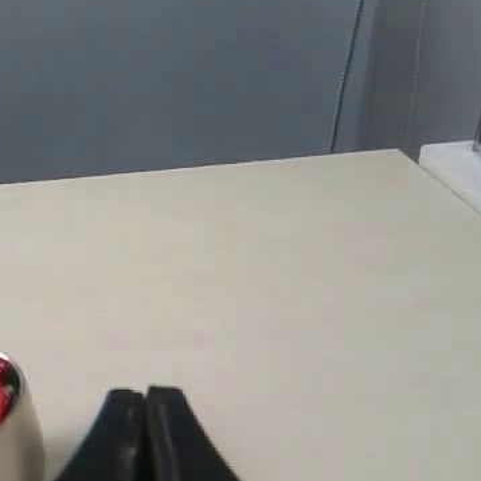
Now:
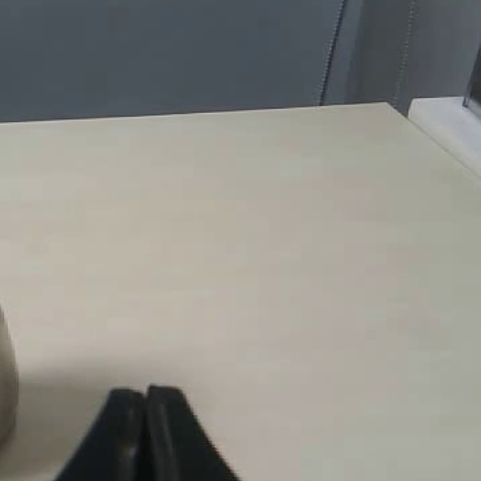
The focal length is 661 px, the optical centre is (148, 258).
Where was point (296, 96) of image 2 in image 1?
[307, 141]
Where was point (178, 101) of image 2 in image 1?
[191, 151]
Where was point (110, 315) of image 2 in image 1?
[131, 377]
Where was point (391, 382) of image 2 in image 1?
[412, 440]
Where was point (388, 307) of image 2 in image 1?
[406, 361]
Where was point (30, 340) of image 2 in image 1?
[54, 405]
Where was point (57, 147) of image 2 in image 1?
[75, 206]
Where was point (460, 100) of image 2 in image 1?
[469, 145]
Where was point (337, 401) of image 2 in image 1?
[359, 461]
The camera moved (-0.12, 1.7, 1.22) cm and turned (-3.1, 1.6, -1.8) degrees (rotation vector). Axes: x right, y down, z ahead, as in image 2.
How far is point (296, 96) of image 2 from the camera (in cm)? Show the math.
Same point in image 1: (307, 141)
Lens distortion: small
With the camera's turn undone = (307, 141) rotated by (3.1, -1.6, 1.8) degrees = (293, 109)
Disparity in y = 109 - 96 = 13 px
Pixels from centre = 109 - 258 = -149 px
Depth = (focal length * move down - pixels from centre * move ahead) / disparity = (661 * 1.7 - (-149) * 1.22) / 13 = (1123.7 - (-181.78)) / 13 = 1305.48 / 13 = 100.4 cm
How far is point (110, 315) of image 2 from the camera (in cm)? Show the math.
Same point in image 1: (131, 377)
Lens distortion: small
With the camera's turn undone = (131, 377) rotated by (3.1, -1.6, 1.8) degrees = (110, 340)
Disparity in y = 340 - 315 = 25 px
Pixels from centre = 340 - 258 = 82 px
Depth = (focal length * move down - pixels from centre * move ahead) / disparity = (661 * 1.7 - 82 * 1.22) / 25 = (1123.7 - 100.04) / 25 = 1023.66 / 25 = 40.9 cm
